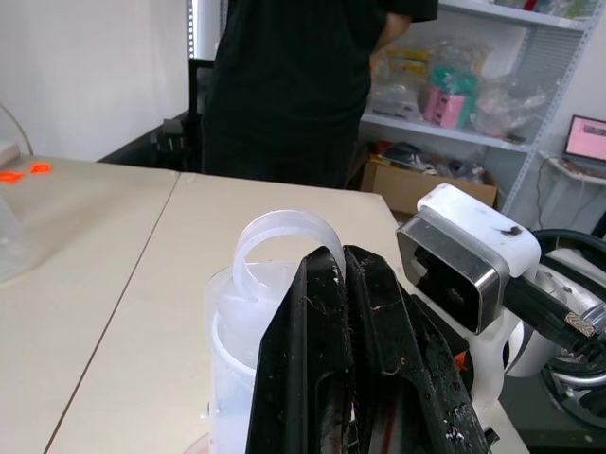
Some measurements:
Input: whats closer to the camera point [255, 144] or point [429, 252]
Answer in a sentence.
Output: Point [429, 252] is the nearer one.
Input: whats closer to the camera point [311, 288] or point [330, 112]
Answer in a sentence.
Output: Point [311, 288] is the nearer one.
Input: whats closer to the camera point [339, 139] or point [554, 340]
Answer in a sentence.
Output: Point [554, 340] is the nearer one.
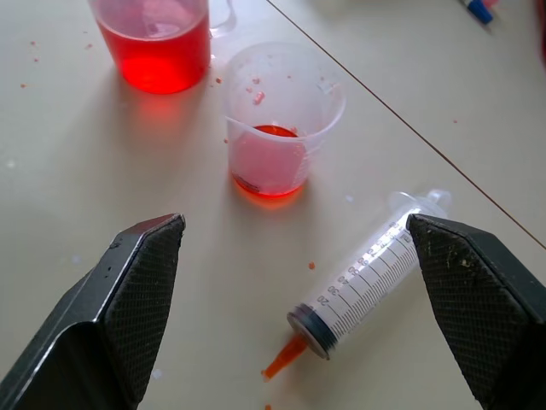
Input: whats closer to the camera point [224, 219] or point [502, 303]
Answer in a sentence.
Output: Point [502, 303] is the nearer one.
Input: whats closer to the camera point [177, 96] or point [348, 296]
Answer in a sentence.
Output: Point [348, 296] is the nearer one.
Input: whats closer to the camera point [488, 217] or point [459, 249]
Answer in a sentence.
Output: Point [459, 249] is the nearer one.
